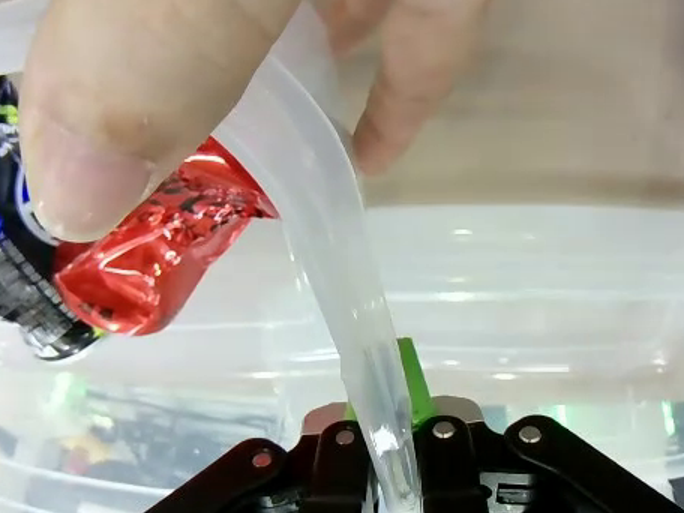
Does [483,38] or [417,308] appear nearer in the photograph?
[483,38]

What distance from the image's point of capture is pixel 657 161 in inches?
11.35

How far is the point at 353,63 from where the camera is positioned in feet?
0.91

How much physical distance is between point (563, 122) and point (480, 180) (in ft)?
0.20

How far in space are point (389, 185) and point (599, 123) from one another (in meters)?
0.13

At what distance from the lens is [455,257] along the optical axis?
34.6cm

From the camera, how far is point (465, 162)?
0.31 meters

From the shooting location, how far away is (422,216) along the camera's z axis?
0.34 m

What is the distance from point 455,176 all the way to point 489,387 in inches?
8.20

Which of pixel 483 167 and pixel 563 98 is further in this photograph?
pixel 483 167

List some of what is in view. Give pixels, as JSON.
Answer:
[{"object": "red can", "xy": [152, 269]}]

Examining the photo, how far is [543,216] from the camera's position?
325 millimetres

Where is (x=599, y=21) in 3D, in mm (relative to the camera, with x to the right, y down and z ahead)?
(132, -122, 241)

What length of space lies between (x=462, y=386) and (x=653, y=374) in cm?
16.7

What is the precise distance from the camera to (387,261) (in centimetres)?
35.4

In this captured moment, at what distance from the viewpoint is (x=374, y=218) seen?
0.34m

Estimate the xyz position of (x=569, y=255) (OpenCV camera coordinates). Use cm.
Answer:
(14.3, 0.0, 32.3)

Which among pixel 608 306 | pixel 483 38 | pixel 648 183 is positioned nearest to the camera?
pixel 483 38
